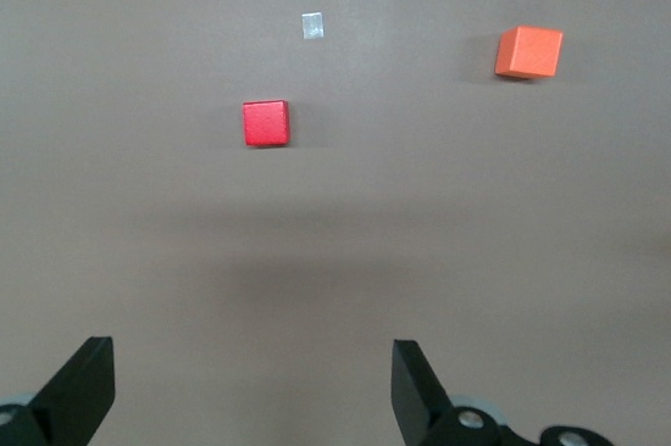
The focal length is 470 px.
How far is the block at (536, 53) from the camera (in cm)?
47.8
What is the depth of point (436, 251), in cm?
59.4
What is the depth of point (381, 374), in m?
0.62
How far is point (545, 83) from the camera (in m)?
0.56
